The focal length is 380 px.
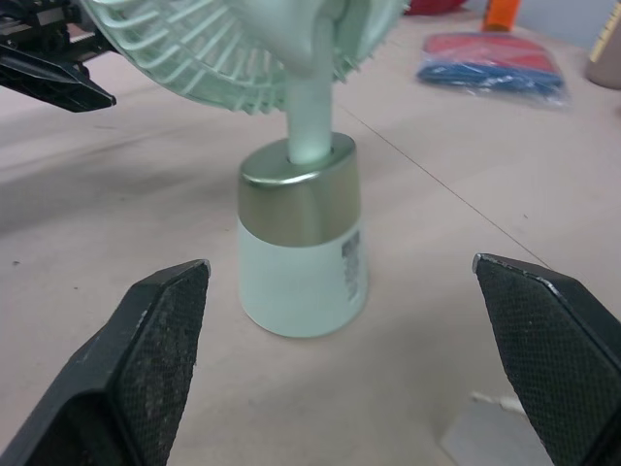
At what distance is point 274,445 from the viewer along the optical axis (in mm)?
176

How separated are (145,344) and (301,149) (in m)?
0.12

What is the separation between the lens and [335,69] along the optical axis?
0.503ft

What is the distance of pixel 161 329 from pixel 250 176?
0.362 ft

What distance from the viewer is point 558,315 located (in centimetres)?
6.8

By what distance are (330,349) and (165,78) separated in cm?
15.4

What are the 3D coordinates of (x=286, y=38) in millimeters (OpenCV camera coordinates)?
(-7, -65, 124)

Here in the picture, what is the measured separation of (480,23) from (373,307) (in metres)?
0.59

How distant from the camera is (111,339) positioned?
6.2cm

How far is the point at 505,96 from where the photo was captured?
416 mm

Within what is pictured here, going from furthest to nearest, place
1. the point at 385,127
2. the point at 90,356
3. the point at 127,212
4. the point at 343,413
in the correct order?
1. the point at 385,127
2. the point at 127,212
3. the point at 343,413
4. the point at 90,356

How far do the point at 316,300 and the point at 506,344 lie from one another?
0.12 meters

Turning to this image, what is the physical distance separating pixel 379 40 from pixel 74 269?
23.7 centimetres

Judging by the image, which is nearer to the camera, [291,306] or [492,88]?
[291,306]

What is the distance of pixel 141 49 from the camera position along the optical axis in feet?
0.44

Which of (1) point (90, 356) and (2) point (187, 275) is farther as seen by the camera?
(2) point (187, 275)

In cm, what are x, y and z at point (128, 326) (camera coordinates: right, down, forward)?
(-3.0, 1.5, 6.4)

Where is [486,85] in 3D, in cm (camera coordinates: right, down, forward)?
(20.3, -17.1, 42.8)

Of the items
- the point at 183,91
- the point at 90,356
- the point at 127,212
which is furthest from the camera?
the point at 127,212

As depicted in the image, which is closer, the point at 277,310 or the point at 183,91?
the point at 183,91

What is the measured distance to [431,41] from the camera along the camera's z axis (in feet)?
1.59

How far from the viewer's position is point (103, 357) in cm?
5.9

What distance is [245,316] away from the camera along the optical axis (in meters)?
0.23
